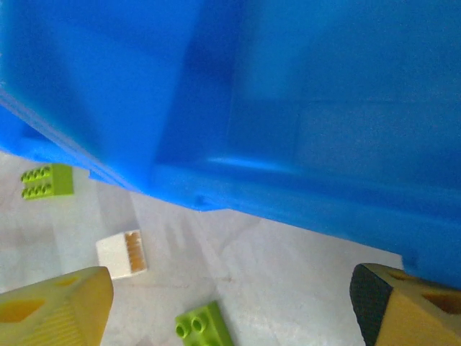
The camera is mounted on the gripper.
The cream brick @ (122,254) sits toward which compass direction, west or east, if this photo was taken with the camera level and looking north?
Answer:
West
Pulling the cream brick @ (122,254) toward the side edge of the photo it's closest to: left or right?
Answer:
Left
